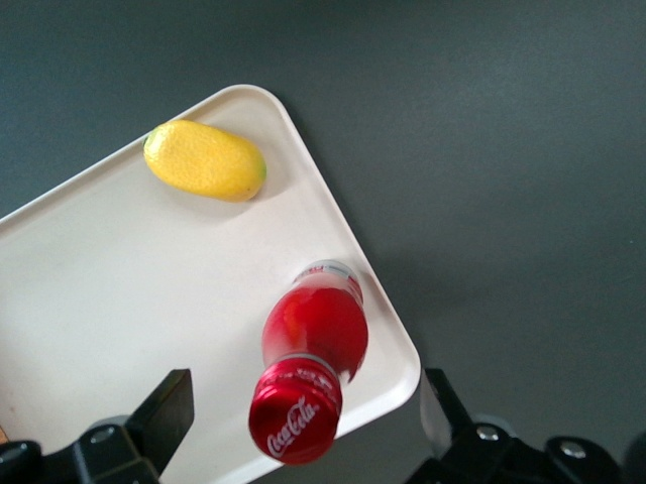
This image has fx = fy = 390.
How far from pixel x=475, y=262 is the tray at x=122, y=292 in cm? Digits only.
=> 27.3
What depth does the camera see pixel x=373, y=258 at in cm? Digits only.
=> 29.7
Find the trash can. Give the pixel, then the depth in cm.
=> trash can not found
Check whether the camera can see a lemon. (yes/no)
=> yes
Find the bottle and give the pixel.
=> x=314, y=383
